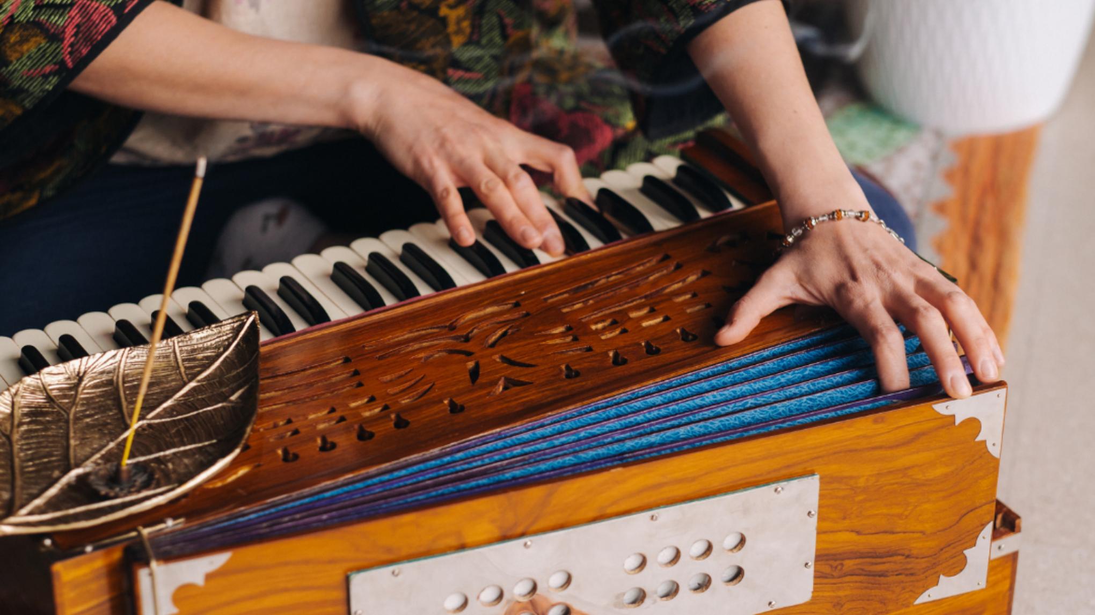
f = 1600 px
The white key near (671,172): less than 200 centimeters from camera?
Yes.
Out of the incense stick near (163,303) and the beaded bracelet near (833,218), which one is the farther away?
The beaded bracelet.
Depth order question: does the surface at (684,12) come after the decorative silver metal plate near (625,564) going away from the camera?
Yes.
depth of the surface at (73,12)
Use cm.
104.8 centimeters.
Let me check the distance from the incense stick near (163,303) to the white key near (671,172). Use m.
0.459 meters.
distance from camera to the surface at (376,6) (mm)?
1189 millimeters.
